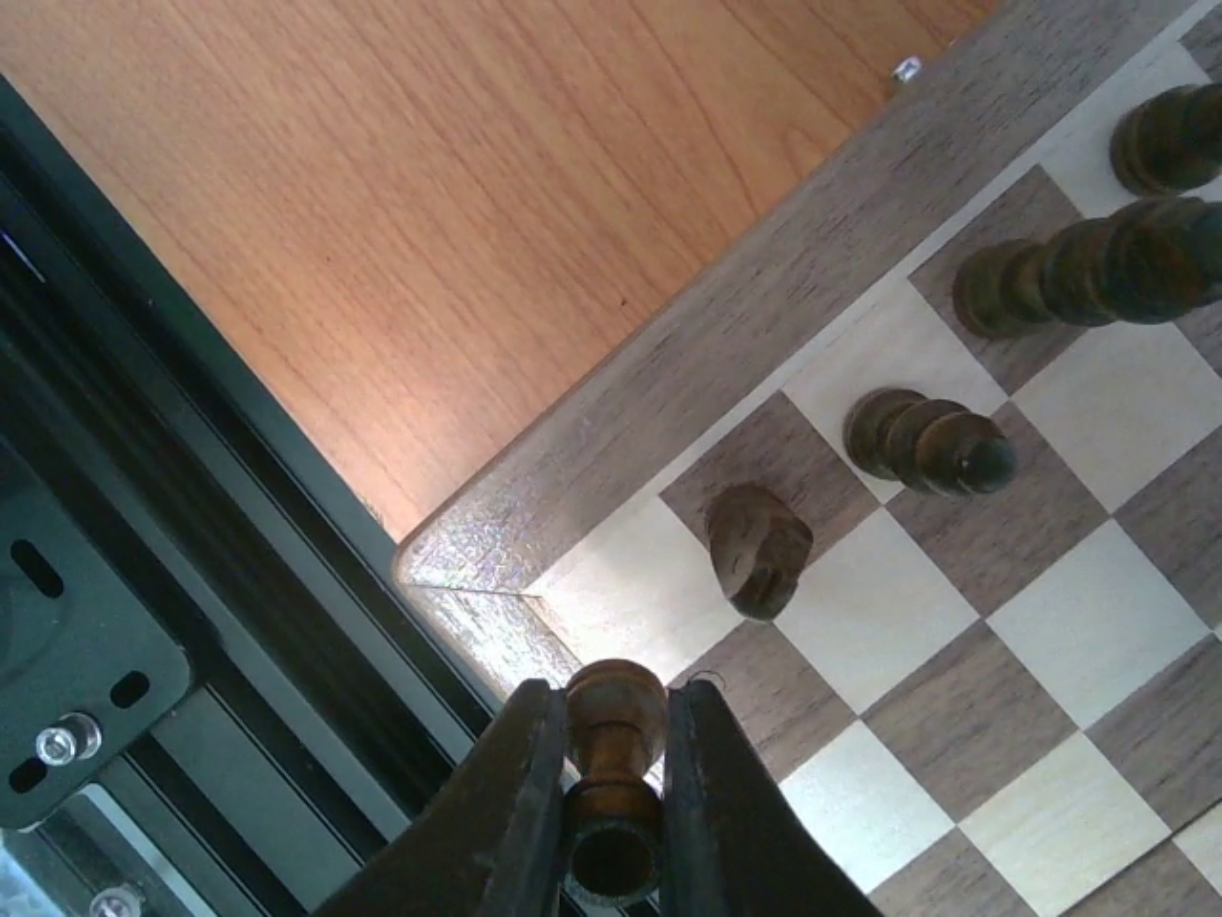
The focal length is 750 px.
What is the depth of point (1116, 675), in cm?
14.4
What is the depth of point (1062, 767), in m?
0.146
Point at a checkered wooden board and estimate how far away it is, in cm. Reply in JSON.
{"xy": [978, 702], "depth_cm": 14.5}
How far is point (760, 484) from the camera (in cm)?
14.3
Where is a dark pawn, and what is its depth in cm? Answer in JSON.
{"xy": [909, 438], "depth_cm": 11.4}
